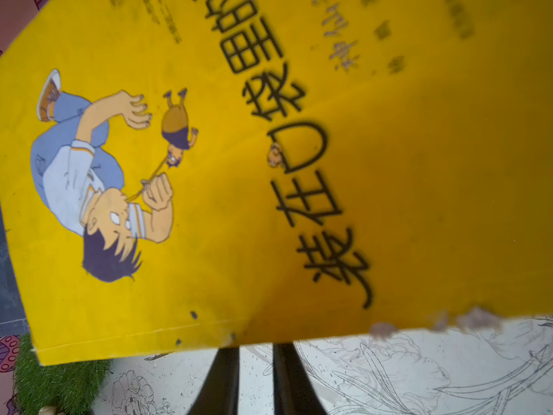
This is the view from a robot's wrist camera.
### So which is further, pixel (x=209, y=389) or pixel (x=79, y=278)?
pixel (x=79, y=278)

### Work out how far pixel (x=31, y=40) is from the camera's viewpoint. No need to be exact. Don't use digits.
ninety-seven millimetres

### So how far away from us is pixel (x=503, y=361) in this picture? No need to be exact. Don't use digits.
two hundred twelve millimetres

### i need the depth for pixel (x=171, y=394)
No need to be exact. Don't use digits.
three hundred twenty-six millimetres

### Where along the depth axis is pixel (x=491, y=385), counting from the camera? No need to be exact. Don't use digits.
two hundred thirteen millimetres

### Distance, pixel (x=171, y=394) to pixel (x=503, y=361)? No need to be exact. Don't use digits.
three hundred seventy-eight millimetres

